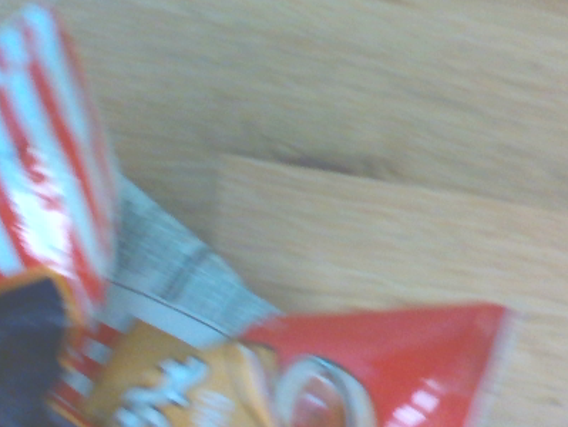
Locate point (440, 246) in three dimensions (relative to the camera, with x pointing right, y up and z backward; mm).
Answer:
(43, -9, -236)

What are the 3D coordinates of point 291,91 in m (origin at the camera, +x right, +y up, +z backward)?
(0.002, 0.034, -0.240)

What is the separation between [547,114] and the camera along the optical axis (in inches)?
9.49

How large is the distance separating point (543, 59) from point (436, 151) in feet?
0.133

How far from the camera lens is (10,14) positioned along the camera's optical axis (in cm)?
24.1

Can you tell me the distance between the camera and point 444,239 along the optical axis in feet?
0.776

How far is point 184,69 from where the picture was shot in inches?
9.46

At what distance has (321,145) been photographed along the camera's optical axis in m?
0.240

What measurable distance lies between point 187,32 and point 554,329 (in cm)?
13.0

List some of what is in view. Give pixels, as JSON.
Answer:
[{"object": "bag", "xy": [133, 396]}]

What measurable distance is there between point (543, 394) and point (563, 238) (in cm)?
4.2

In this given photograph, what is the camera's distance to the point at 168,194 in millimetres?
238

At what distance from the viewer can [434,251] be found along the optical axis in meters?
0.236

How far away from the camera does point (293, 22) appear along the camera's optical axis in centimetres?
24.2

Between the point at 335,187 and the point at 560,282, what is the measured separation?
6.6 cm
